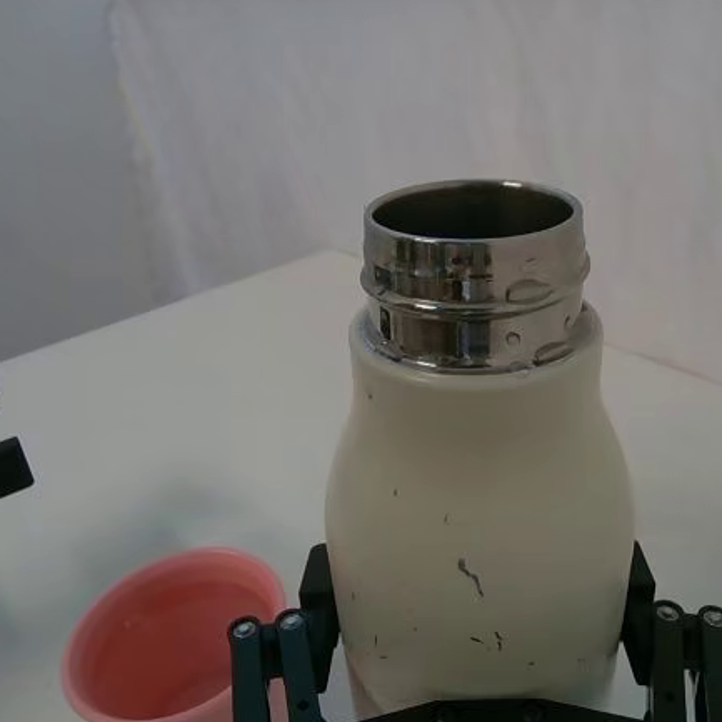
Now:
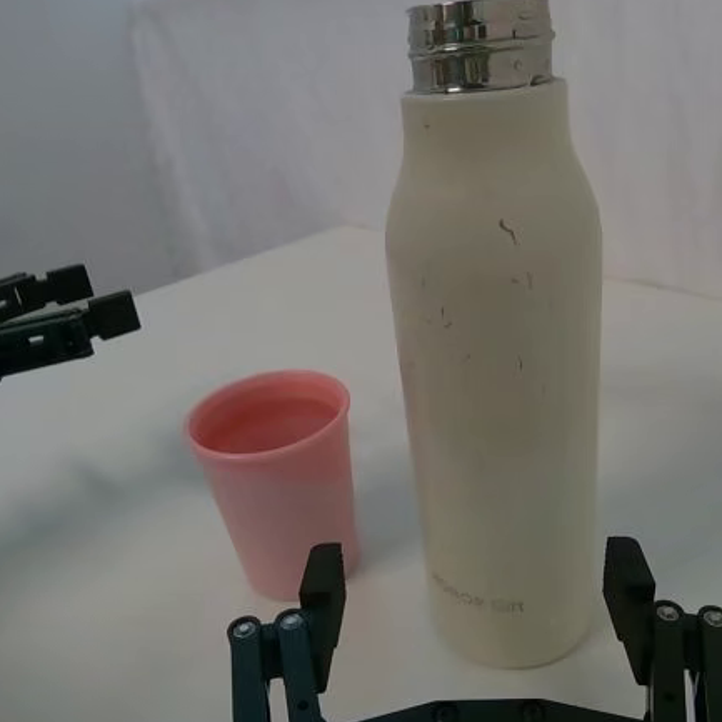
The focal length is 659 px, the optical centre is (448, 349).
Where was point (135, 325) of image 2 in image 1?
[28, 482]
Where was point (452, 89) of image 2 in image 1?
[420, 362]
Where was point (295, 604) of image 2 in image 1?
out of view
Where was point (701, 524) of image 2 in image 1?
out of view
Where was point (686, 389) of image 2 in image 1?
[702, 524]
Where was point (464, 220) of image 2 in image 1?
[425, 567]
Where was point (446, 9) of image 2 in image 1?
[413, 247]
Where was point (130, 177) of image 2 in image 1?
[105, 176]
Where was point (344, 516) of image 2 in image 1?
out of view
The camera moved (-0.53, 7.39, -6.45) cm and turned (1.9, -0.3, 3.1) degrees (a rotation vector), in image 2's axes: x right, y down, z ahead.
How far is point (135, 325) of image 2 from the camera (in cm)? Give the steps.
Match in image 1: (28, 482)
Lens distortion: small
Without the rotation = (28, 482) rotated by (-1.9, 0.3, -3.1) degrees = (38, 527)
Shift in y = 527 - 325 = 202 px
Pixels from centre = 527 - 349 = 178 px
Depth = (focal length * move down - pixels from centre * move ahead) / shift = (659 * 7.39 - 178 * (-6.45)) / 202 = (4870.01 - (-1148.1)) / 202 = 6018.11 / 202 = 29.8 cm
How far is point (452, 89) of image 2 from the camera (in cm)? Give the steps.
Match in image 1: (420, 362)
Lens distortion: small
Without the rotation = (420, 362) rotated by (-1.9, 0.3, -3.1) degrees = (425, 385)
Shift in y = 385 - 89 = 296 px
Pixels from centre = 385 - 349 = 36 px
Depth = (focal length * move down - pixels from centre * move ahead) / shift = (659 * 7.39 - 36 * (-6.45)) / 296 = (4870.01 - (-232.2)) / 296 = 5102.21 / 296 = 17.2 cm
